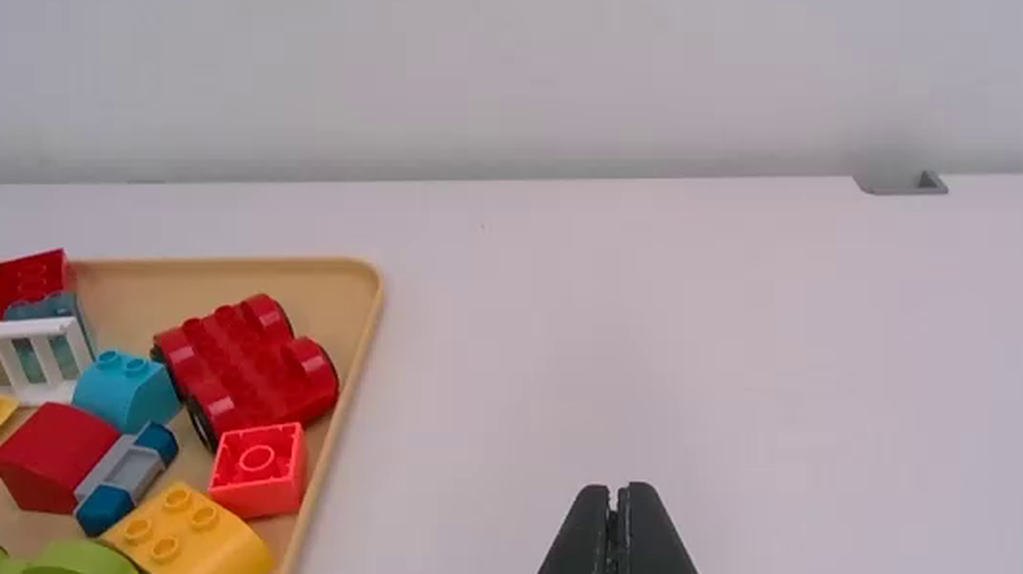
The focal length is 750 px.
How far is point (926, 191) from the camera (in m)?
0.555
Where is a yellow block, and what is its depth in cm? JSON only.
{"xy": [200, 555], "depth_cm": 27.2}
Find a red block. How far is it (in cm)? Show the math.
Position in the image: (56, 448)
Endpoints: (13, 434), (85, 477)
Apparent size = sqrt((85 - 13)**2 + (477 - 434)**2) = 84 px
Actual size ~ 3.4 cm
Depth = focal length * actual size / apparent size = 750 * 3.4 / 84 = 30.4 cm
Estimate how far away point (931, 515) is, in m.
0.316
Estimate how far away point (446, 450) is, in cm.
34.3
